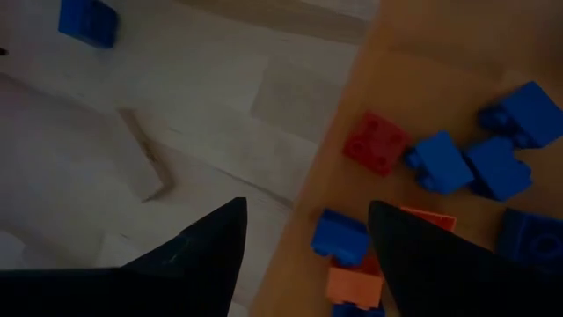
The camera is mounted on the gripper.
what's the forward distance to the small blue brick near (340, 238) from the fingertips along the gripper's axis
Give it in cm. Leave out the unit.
5
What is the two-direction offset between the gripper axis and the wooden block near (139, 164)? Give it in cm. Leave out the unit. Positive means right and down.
[-12, 3]
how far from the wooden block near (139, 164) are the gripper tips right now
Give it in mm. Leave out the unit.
171
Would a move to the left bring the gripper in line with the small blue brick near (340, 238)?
no
